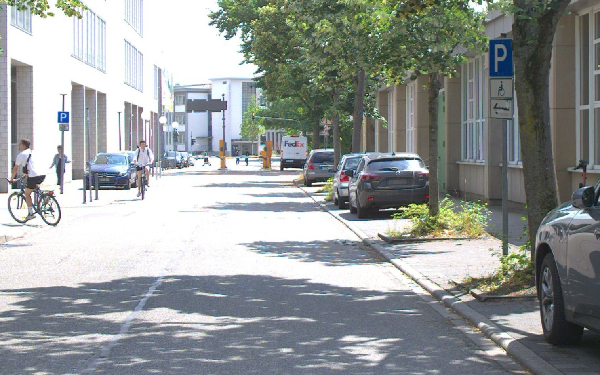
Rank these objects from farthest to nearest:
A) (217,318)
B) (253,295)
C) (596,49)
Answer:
(596,49), (253,295), (217,318)

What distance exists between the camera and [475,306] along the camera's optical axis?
44.5 ft

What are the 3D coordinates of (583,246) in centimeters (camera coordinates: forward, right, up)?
(999, 203, -42)

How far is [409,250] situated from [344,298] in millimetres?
6819

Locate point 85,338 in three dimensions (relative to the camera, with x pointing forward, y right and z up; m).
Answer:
(11.47, -1.78, -1.24)

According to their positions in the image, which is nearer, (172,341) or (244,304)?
(172,341)

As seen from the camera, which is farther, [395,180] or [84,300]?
[395,180]

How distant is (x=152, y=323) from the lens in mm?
12278

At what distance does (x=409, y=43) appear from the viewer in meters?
22.8

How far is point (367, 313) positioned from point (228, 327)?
5.78 feet

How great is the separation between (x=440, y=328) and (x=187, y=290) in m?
3.87

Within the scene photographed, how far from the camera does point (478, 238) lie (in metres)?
23.0

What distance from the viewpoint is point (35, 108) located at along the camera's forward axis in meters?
53.6

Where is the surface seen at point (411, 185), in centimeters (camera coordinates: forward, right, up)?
(3078, 247, 5)

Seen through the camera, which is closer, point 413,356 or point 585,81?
point 413,356

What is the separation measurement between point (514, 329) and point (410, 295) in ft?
10.7

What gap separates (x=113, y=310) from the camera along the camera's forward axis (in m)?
13.4

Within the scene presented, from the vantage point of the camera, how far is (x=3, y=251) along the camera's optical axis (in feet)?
72.1

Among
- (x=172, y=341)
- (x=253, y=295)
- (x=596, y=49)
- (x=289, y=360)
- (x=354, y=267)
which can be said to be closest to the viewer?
(x=289, y=360)

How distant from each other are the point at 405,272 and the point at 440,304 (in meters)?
3.88

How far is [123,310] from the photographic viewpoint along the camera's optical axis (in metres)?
13.5

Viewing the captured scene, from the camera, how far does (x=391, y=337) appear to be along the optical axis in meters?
11.7

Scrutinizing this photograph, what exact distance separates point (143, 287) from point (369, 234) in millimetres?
10828
